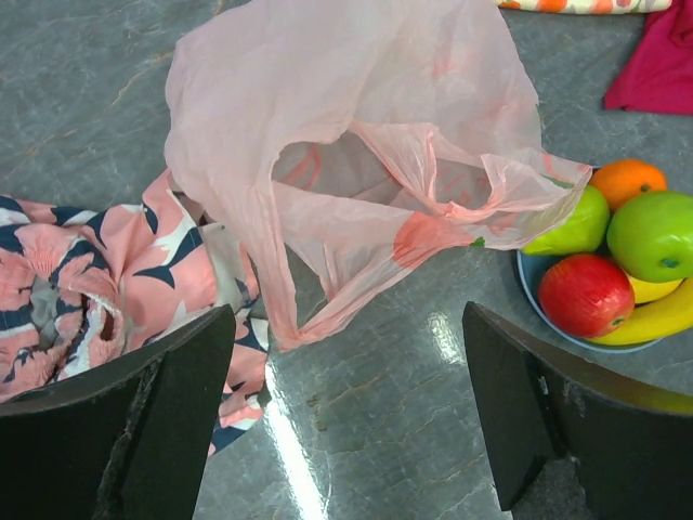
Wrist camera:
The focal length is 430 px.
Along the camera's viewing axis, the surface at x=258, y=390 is 0.395 metres out.
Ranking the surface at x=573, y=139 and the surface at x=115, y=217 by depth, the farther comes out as the surface at x=573, y=139.
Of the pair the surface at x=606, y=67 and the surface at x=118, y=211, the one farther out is the surface at x=606, y=67.
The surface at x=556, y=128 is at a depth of 0.490 metres.
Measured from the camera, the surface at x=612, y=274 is 0.380 metres away.
